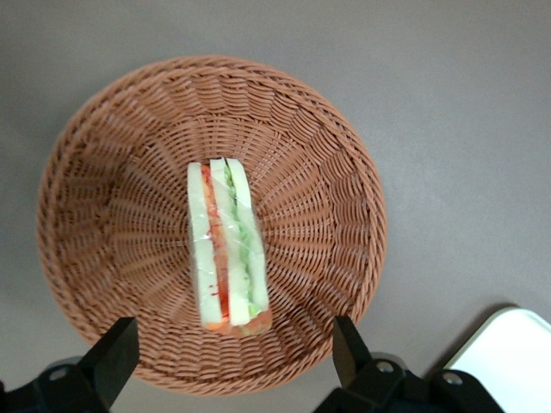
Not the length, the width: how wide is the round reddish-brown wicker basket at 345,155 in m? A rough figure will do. 0.29 meters
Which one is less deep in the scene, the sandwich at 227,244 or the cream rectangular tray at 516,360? the sandwich
